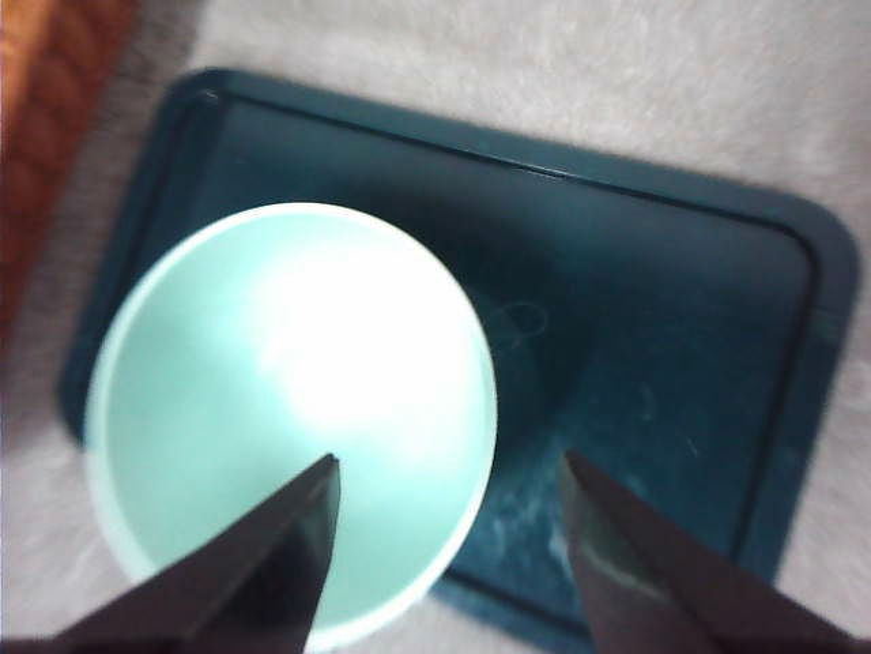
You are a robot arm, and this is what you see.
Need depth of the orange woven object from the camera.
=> It's roughly 234 mm from the lens.
